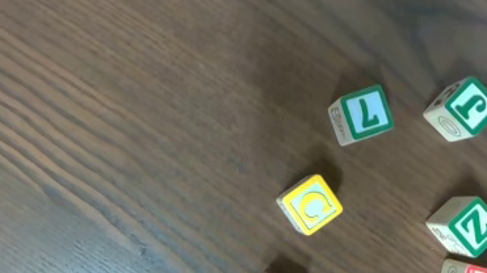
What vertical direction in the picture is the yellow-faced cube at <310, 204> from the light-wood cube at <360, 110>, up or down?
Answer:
Down.
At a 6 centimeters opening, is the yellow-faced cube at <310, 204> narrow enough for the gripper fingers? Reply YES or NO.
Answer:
YES.
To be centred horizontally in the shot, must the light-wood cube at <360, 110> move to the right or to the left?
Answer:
Left.
